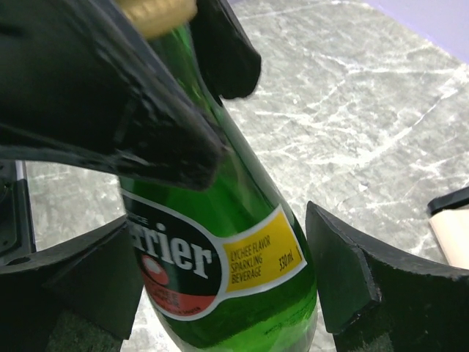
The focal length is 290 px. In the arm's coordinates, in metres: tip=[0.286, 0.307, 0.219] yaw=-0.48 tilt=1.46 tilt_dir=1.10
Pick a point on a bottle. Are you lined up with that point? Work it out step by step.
Bottle: pixel (223, 257)
Where the gripper would land, going straight down: (259, 292)
Gap right in the picture ~ 0.007 m (measured parallel to the ground, though from here the point appears left of the landing spot)
Gap up in the picture ~ -0.041 m (measured parallel to the ground, though from here the point appears above the landing spot)
Picture right, in the arm's axes = (cos(yaw), sin(yaw)) = (cos(-0.48), sin(-0.48)) = (0.887, -0.462)
Picture up, in the arm's axes = (-sin(yaw), cos(yaw)) = (0.462, 0.887)
Move = gap right * picture right + gap up * picture up = 0.007 * (0.887, -0.462) + (-0.041) * (0.462, 0.887) = (-0.013, -0.040) m
Goal = tip + move = (0.286, 0.307) + (-0.013, -0.040) = (0.273, 0.267) m
Distance to move = sqrt((-0.013)**2 + (-0.040)**2) = 0.042 m
Lined up (within 0.02 m)? 0.042 >= 0.02, so no
